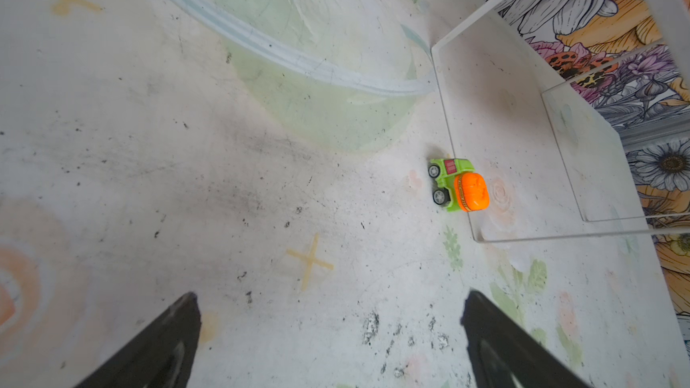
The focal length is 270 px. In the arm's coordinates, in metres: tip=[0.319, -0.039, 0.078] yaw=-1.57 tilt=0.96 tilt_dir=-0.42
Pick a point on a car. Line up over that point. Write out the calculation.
Car: at (461, 187)
Where the gripper would land: (268, 297)
Gap right in the picture ≈ 0.146 m
Gap up in the picture ≈ 0.071 m
Picture right, in the arm's axes = (cos(yaw), sin(yaw)) = (cos(-1.57), sin(-1.57)) = (0.001, -1.000)
Picture up, in the arm's axes = (-sin(yaw), cos(yaw)) = (1.000, 0.001)
Move = gap right × picture right + gap up × picture up = 0.146 × (0.001, -1.000) + 0.071 × (1.000, 0.001) = (0.071, -0.146) m
New position = tip + move = (0.319, -0.039) + (0.071, -0.146) = (0.390, -0.185) m
Length of the move = √(0.071² + (-0.146)²) = 0.162 m
Lined up to begin with (within 0.02 m)? 0.162 ≥ 0.02, so no
